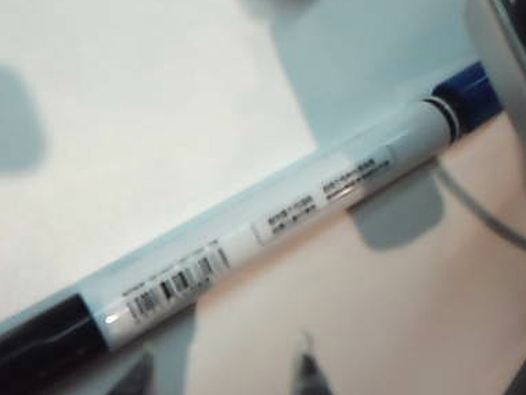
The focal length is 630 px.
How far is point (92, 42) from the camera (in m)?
0.15
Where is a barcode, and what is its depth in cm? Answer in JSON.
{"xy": [190, 276], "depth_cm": 14.0}
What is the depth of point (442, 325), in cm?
18.4
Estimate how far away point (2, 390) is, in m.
0.12
